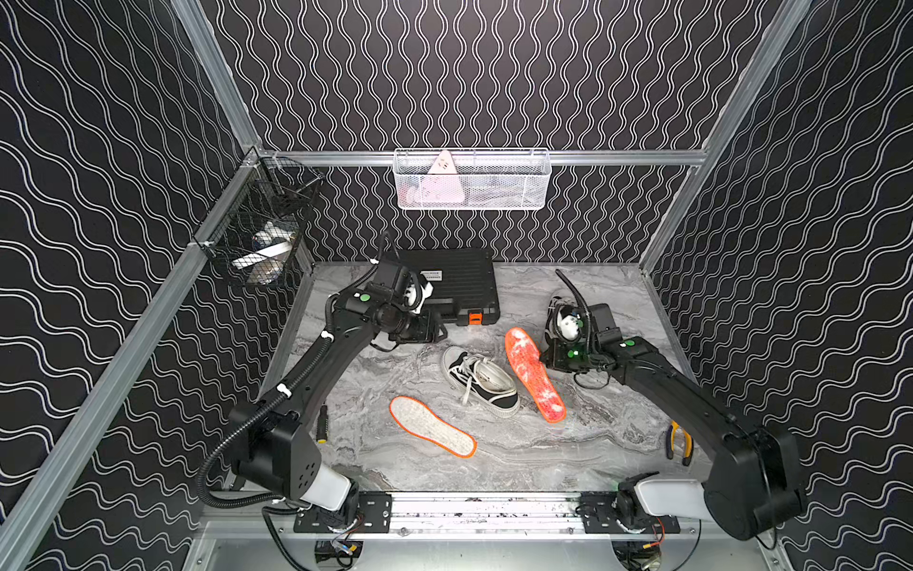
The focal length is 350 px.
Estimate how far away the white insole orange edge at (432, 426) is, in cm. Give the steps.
Endpoints: (390, 402), (475, 450)
Real size ≈ 24.5 cm
Apparent size = √((475 - 390)² + (450 - 402)²) = 98 px
Depth = focal length × real size / apparent size = 350 × 24.5 / 98 = 87.5 cm
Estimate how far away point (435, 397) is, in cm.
92.8
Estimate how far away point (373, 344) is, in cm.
65.1
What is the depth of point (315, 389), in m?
0.47
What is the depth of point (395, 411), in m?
0.90
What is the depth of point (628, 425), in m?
0.89
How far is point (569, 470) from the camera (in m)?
0.82
